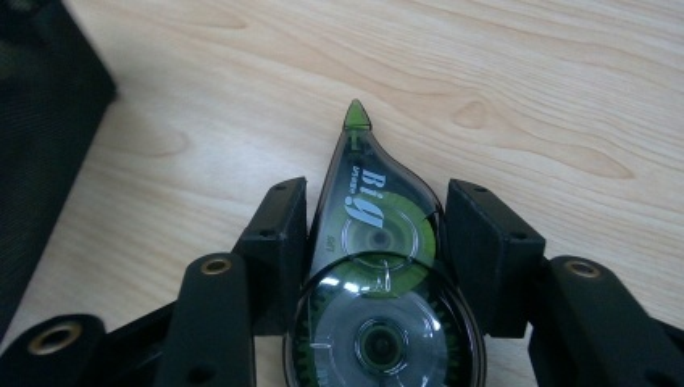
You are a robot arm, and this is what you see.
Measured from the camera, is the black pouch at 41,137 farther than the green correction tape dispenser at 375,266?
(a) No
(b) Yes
(b) Yes
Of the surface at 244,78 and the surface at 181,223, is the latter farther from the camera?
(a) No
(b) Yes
(a) No
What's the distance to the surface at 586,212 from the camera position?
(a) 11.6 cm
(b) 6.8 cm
(a) 11.6 cm
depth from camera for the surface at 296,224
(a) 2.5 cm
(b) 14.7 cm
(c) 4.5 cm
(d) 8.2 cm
(d) 8.2 cm
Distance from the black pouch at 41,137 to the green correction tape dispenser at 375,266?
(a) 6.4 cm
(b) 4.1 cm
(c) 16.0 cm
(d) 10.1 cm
(d) 10.1 cm
